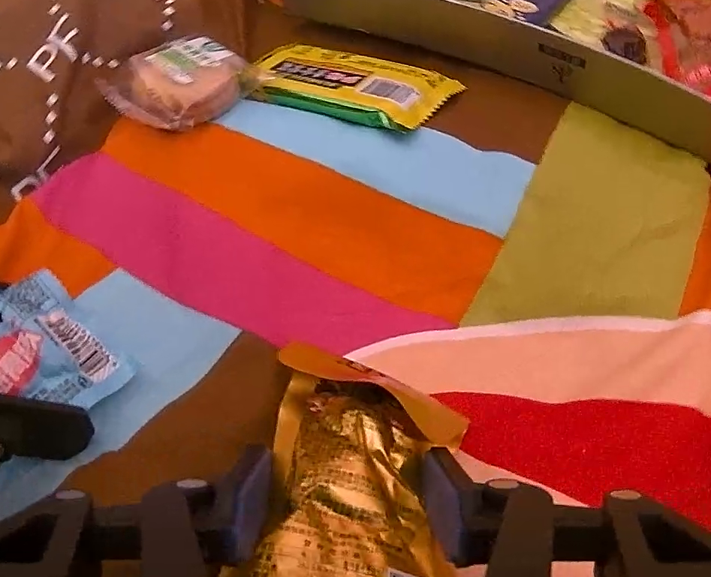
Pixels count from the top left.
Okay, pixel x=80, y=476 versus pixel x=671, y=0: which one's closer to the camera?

pixel x=80, y=476

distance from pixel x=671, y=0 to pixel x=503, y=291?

24.0 centimeters

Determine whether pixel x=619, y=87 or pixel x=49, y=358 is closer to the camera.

pixel x=49, y=358

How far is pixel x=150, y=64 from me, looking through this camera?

23.3 centimeters

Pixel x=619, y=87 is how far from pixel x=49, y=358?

25.6 centimeters

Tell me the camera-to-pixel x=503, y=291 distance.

20.9 centimeters

